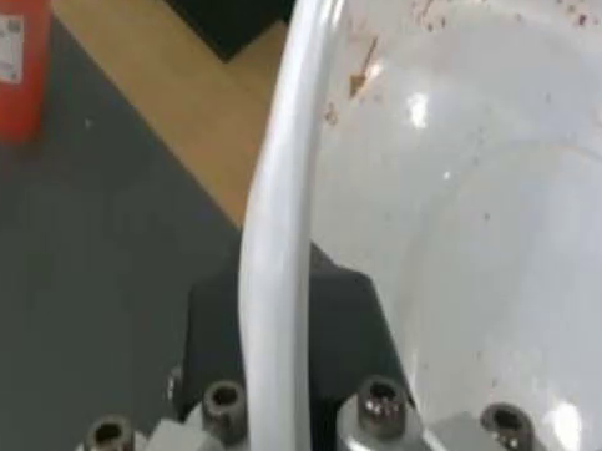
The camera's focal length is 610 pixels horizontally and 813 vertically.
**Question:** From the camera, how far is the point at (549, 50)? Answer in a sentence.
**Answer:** The z-distance from the camera to the point at (549, 50) is 0.195 metres.

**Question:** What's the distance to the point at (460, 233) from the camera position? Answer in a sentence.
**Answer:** The camera's distance to the point at (460, 233) comes out to 0.194 metres.

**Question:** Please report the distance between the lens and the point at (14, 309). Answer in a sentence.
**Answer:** In this image, the depth of the point at (14, 309) is roughly 0.487 metres.

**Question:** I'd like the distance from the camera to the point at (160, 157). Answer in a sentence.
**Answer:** The camera sees the point at (160, 157) at a depth of 0.624 metres.

